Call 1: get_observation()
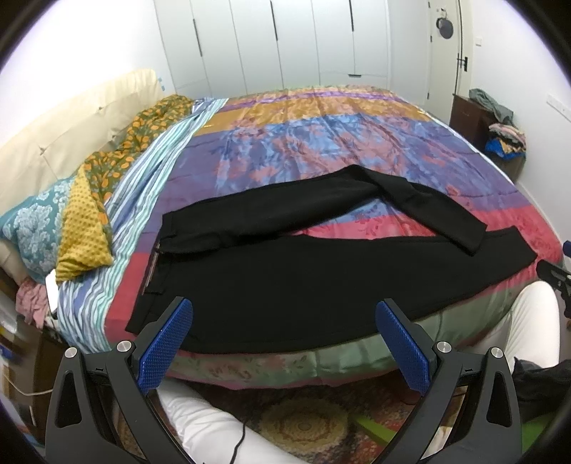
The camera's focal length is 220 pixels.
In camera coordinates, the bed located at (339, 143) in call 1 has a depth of 70 cm.
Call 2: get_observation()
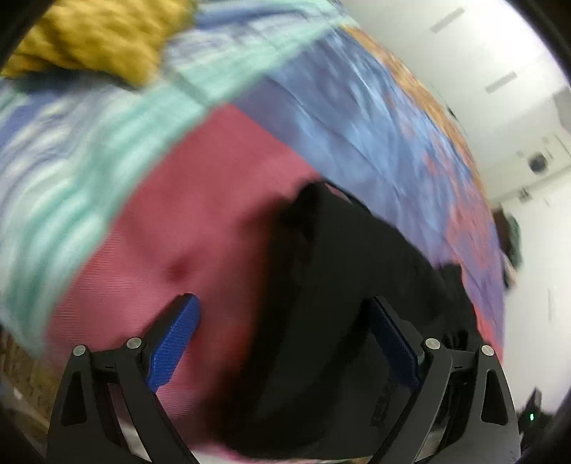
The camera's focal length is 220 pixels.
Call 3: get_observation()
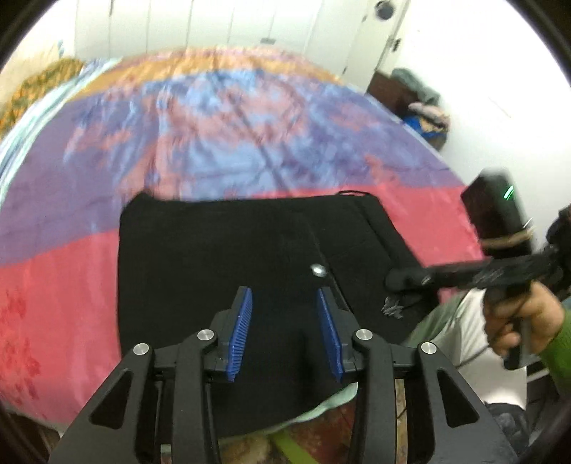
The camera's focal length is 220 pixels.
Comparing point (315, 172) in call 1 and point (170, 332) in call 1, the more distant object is point (315, 172) in call 1.
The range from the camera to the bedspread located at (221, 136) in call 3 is 38 cm.
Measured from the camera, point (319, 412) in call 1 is 55 cm away.
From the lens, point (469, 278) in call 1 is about 29 cm away.
